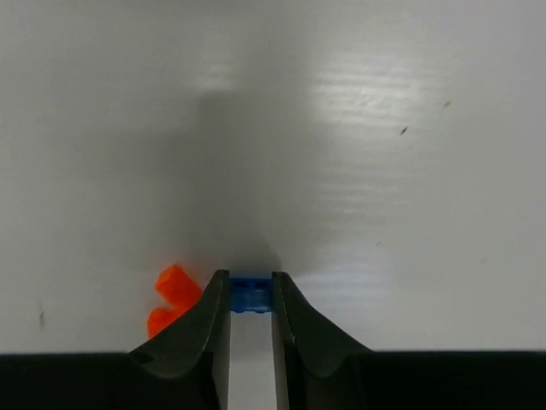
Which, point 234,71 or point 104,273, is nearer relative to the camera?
point 234,71

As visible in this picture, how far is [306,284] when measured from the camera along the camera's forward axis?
0.498ft

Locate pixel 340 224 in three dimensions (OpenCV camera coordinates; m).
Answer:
(0.023, 0.007, 0.144)

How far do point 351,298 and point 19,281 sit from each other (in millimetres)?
125

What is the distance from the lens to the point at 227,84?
12.6cm

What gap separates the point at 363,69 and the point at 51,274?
0.130 m

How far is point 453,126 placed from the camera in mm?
132

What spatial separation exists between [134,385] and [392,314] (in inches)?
5.32

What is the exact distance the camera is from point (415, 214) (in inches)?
5.64

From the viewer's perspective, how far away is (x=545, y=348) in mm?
166

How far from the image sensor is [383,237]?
146mm

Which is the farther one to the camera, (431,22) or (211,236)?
(211,236)

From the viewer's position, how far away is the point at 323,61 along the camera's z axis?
0.124m

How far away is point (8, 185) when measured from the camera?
0.135m

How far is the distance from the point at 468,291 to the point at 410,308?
2.2 cm

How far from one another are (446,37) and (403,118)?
0.025m

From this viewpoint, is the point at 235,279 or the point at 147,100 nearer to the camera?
the point at 147,100

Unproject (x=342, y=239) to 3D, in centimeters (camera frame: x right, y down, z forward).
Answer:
(2.5, 1.2, 14.6)

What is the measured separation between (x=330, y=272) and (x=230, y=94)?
0.072 m

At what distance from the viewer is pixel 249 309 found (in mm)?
143

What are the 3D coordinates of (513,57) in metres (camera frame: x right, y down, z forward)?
(0.072, -0.044, 0.126)
